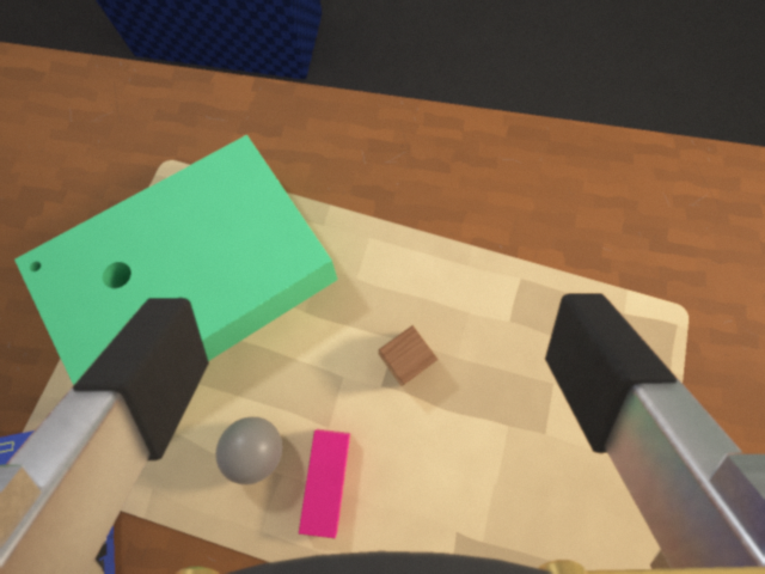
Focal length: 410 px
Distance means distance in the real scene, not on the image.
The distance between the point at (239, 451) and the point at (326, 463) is 7 cm.
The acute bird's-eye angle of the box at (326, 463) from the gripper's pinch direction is 82°.
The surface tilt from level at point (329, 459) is 0°.
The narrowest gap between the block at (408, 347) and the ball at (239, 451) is 10 cm.
